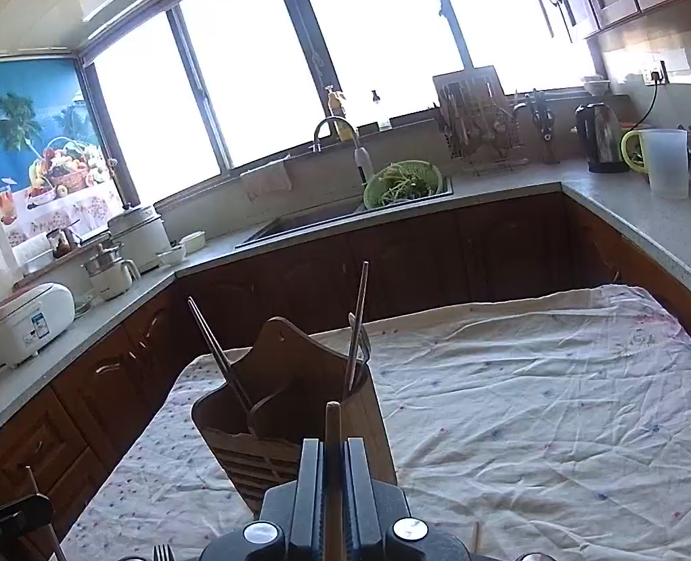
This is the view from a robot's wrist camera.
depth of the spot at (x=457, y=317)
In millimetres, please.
595 mm

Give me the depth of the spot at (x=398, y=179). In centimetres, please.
155.5 cm

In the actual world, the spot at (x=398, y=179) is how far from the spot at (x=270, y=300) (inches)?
26.0 in

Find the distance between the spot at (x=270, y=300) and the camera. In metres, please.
1.518 m

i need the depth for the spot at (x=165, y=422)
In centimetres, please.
58.9 cm

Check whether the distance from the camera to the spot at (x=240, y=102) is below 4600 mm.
yes

